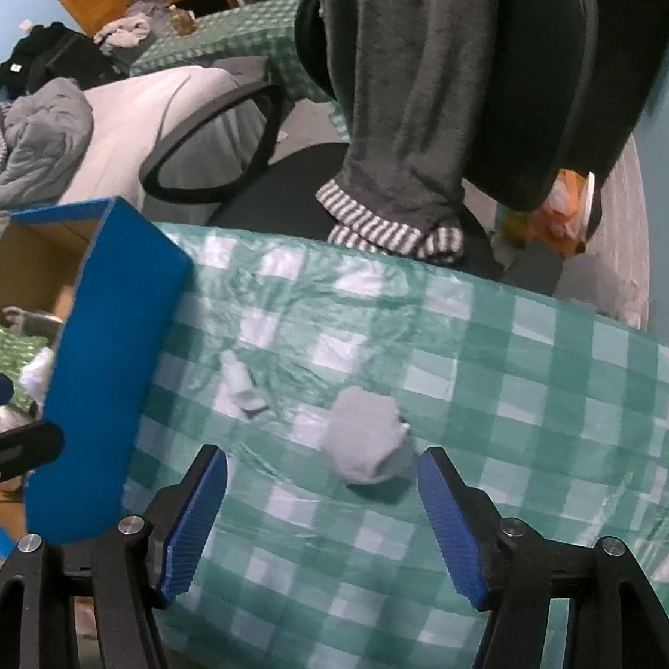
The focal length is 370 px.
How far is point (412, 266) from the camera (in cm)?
27.5
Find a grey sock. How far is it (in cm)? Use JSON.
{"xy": [366, 443], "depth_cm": 21.7}
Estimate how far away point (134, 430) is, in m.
0.300
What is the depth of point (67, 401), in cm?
21.7
